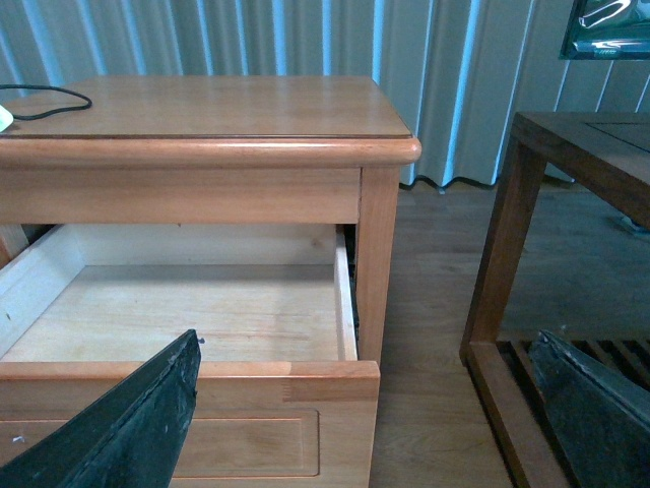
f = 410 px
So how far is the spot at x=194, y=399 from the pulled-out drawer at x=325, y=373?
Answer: roughly 161 millimetres
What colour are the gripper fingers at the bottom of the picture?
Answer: The gripper fingers are black.
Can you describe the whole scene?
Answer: A brown wooden cabinet stands on the left with its top surface overhanging an empty, light-lined compartment. A darker wooden piece of furniture with a slatted lower part is on the right, and a pale ridged wall or curtain is behind them. Two dark gripper fingers reach in from the bottom of the view.
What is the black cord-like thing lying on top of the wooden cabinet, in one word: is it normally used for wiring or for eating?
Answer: Wiring
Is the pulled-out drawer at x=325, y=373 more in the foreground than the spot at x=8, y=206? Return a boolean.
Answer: True
